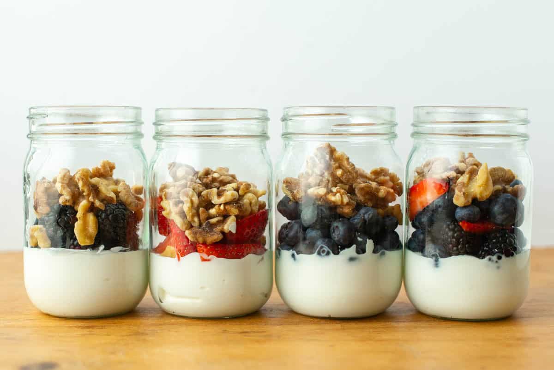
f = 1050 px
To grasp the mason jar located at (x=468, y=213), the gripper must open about 0.074 metres.
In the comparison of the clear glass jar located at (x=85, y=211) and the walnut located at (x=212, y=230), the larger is the clear glass jar.
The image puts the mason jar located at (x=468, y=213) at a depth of 0.611 metres.
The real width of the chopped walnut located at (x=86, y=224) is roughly 0.014 metres.
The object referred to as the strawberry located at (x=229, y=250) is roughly 0.041 metres long.
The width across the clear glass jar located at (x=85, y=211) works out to 0.072 metres.
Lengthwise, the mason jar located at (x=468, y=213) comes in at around 0.127 metres.
